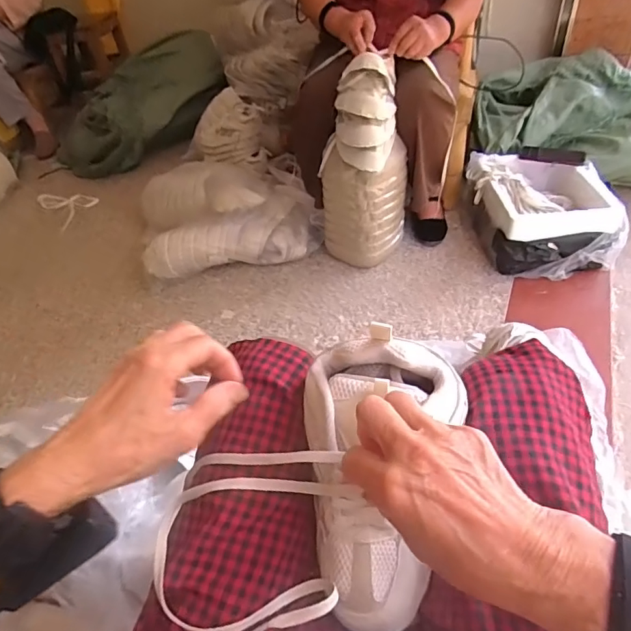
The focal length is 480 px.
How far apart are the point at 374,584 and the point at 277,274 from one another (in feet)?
3.249

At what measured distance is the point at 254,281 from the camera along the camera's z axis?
126.5 centimetres

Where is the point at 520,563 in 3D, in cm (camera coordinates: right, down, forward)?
(10.3, 12.5, 23.9)

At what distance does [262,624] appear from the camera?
324mm

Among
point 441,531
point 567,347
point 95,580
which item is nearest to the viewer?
point 441,531

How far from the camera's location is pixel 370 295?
117.3 centimetres

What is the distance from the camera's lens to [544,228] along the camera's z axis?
109.0 cm

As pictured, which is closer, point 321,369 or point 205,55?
point 321,369

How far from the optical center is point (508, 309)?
3.593 ft

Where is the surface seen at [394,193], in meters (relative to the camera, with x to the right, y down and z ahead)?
(0.189, -0.292, 1.138)

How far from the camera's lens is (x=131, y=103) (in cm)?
169.6

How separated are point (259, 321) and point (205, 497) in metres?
0.787

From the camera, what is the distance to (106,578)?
2.035ft

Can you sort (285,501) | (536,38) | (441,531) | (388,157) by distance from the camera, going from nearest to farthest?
(441,531) → (285,501) → (388,157) → (536,38)

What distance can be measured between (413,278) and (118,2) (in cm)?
219.6

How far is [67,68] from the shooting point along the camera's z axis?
2.009 metres

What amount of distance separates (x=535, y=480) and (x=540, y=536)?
95 mm

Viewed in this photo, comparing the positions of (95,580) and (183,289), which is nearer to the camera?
(95,580)

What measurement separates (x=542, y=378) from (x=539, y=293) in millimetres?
823

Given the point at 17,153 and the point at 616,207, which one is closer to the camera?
the point at 616,207

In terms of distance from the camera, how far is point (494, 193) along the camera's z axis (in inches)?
46.41

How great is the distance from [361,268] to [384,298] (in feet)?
0.469

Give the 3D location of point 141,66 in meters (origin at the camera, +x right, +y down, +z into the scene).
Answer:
(-0.724, -1.035, 1.978)
